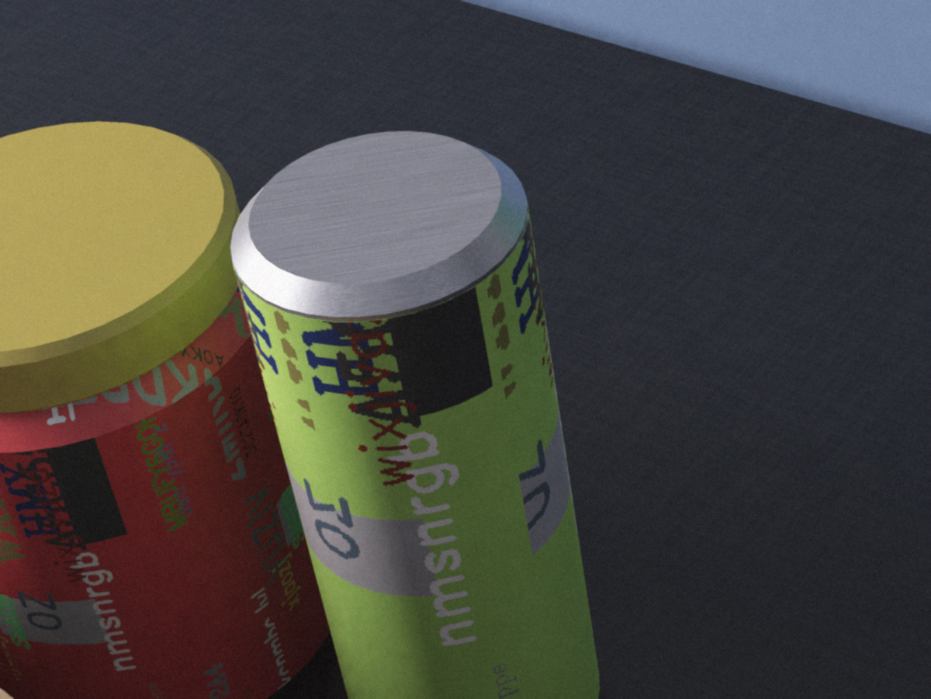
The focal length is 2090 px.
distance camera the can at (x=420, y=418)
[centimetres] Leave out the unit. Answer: 36.3
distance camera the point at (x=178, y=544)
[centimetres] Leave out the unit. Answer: 41.7
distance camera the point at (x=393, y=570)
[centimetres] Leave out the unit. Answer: 38.8
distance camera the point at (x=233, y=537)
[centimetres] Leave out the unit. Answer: 42.6
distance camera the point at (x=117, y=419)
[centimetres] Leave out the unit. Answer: 39.6
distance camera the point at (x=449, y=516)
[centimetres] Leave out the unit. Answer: 37.9
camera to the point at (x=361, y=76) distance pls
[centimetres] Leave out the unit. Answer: 65.7
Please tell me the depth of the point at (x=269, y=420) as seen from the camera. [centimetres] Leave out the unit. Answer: 42.5
